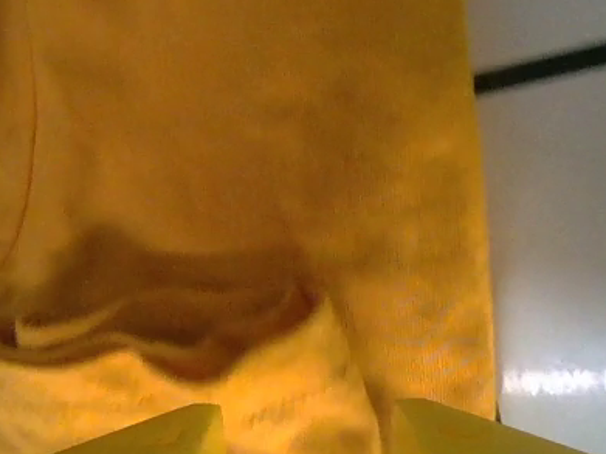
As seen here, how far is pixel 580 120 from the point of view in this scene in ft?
0.325

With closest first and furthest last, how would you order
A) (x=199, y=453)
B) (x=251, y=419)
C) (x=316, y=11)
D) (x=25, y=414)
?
1. (x=199, y=453)
2. (x=316, y=11)
3. (x=251, y=419)
4. (x=25, y=414)

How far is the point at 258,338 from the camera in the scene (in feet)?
0.377

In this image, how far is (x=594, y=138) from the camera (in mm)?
99

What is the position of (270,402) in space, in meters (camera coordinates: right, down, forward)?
(-0.006, 0.033, 0.116)

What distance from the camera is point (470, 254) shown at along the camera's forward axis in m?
0.104

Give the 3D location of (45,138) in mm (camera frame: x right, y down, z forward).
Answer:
(-58, -20, 135)

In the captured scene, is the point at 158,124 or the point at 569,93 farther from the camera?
the point at 158,124

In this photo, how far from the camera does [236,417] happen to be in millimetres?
118

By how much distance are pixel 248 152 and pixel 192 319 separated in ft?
0.119

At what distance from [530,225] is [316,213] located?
0.124 ft

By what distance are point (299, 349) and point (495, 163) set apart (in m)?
0.048

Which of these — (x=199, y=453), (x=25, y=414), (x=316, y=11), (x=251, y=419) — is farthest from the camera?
(x=25, y=414)

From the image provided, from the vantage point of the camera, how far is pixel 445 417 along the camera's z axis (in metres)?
0.084

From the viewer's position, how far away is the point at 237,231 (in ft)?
0.395

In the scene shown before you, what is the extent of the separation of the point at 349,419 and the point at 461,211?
45 millimetres

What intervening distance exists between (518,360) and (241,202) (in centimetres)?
6.1

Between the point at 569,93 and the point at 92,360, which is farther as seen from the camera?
the point at 92,360

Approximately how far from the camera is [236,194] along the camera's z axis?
119 millimetres

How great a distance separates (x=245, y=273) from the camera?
0.398ft

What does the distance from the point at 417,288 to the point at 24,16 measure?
9.9cm

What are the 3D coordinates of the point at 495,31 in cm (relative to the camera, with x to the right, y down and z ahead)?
(3.2, -3.2, 10.0)

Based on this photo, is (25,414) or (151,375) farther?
(25,414)
